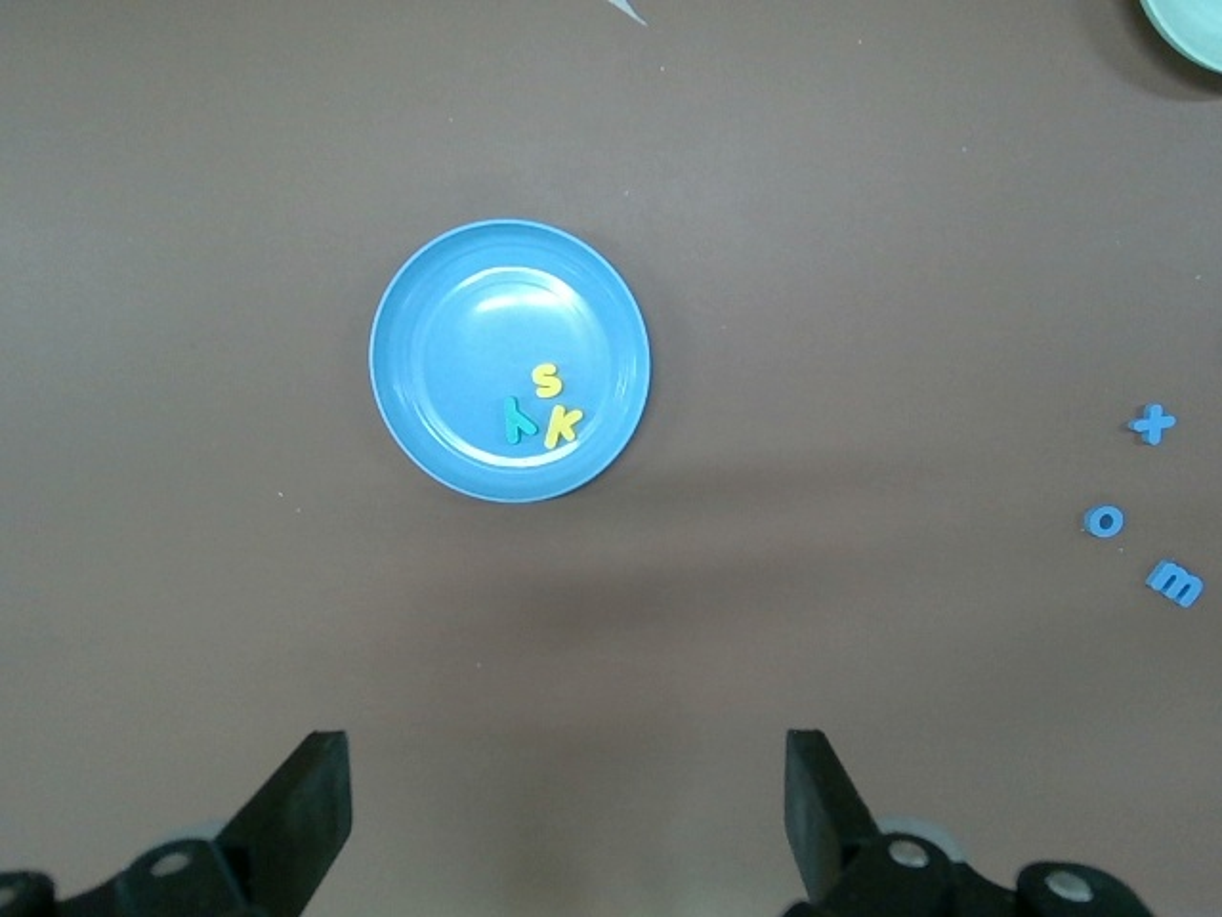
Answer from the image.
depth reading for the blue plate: 54.1 centimeters
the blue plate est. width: 19.8 centimeters
